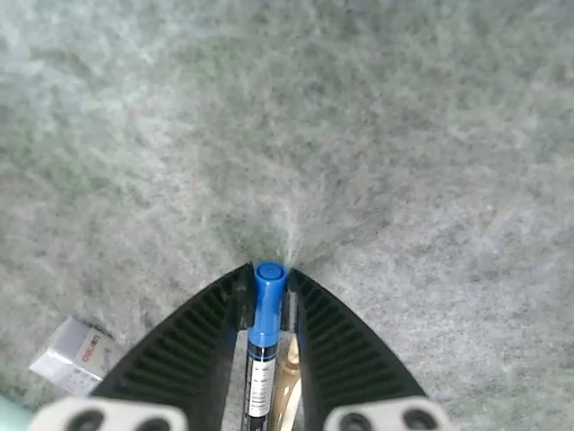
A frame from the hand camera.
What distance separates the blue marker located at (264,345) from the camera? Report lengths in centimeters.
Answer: Around 12.6 centimetres.
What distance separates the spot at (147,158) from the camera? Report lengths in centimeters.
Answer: Around 10.7 centimetres.
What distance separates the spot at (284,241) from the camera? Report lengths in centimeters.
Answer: Around 12.2 centimetres.
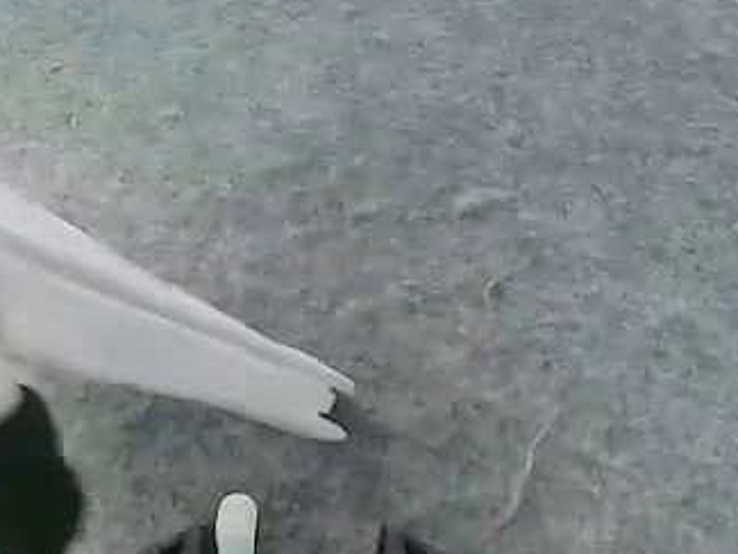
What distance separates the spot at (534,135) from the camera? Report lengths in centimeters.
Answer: Around 34.5 centimetres.
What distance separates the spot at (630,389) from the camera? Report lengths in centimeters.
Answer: Around 28.4 centimetres.
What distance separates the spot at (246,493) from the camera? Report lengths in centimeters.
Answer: Around 27.6 centimetres.
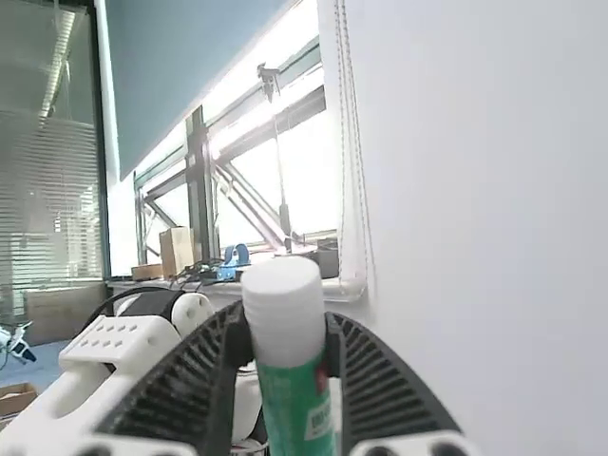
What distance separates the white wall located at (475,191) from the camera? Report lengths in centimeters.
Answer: Around 55.8 centimetres.
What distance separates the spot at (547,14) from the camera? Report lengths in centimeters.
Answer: Around 48.4 centimetres.
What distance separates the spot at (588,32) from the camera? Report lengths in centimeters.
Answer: Around 44.8 centimetres.
